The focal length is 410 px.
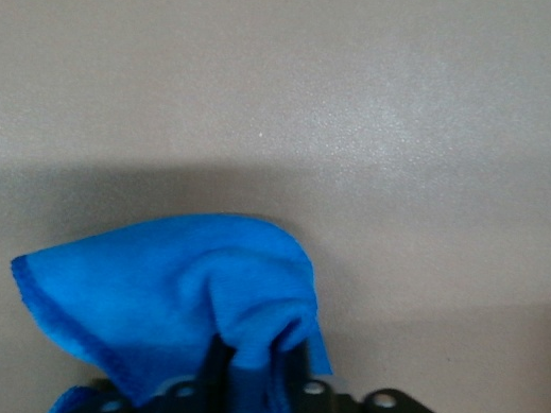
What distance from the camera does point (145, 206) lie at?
0.540ft

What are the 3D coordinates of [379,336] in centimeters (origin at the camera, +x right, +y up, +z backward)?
(4.4, -5.5, -17.3)

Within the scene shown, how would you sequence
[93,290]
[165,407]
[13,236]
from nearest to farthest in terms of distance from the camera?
1. [165,407]
2. [93,290]
3. [13,236]

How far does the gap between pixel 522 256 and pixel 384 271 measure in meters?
0.060

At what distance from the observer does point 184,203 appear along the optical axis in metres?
0.165

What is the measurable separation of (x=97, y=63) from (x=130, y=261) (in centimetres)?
7.7

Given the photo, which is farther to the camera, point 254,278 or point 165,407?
point 254,278

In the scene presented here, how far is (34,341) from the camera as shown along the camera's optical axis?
168mm

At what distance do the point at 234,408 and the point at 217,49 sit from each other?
0.128 m

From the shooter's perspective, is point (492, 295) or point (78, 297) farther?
point (492, 295)

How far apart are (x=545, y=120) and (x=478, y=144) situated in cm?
3.0

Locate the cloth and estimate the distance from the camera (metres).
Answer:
[173, 295], 0.146 metres

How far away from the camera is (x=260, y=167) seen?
0.538ft

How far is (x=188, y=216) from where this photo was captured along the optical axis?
15.4 cm

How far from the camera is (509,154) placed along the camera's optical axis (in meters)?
0.166

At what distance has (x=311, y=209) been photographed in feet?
0.546

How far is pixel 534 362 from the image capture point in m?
0.176

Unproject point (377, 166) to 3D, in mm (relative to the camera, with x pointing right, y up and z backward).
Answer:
(41, 16, -165)
